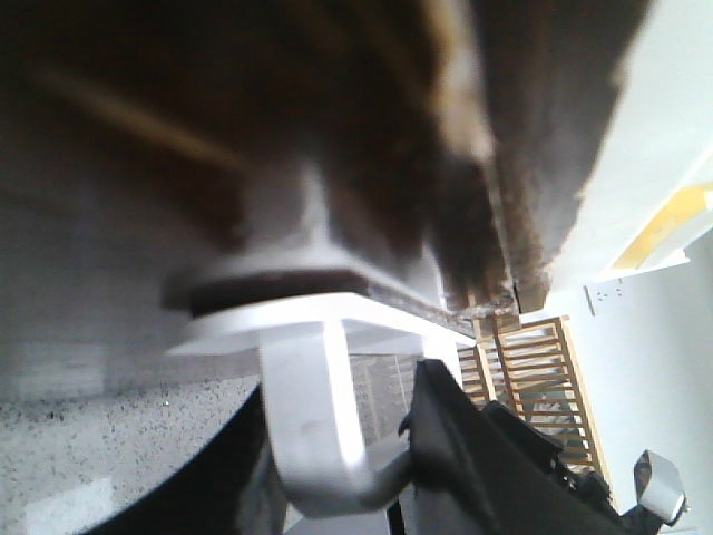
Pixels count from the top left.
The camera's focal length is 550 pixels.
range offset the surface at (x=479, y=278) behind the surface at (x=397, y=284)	2.6 cm.
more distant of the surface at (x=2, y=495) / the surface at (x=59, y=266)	The surface at (x=2, y=495).
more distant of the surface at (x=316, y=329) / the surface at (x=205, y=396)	The surface at (x=205, y=396).
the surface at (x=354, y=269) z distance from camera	8.8 cm.
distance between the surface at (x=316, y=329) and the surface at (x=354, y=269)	1.1 cm.
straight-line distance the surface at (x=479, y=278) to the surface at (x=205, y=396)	27.5 cm.
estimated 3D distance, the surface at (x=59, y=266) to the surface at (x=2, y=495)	20.8 cm.
